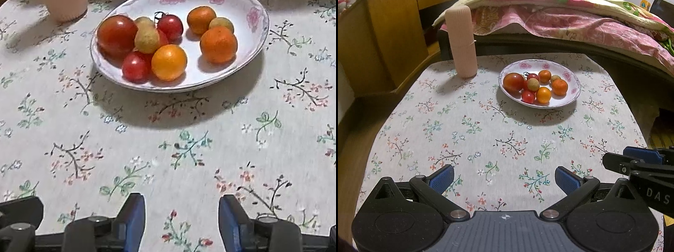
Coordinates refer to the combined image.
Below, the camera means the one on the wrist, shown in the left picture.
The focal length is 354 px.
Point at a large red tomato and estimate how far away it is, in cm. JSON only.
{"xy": [117, 35], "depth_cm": 33.6}
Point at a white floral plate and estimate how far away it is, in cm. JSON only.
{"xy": [248, 5], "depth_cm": 36.5}
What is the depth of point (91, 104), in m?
0.345
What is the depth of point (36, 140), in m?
0.323
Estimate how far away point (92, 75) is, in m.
0.373
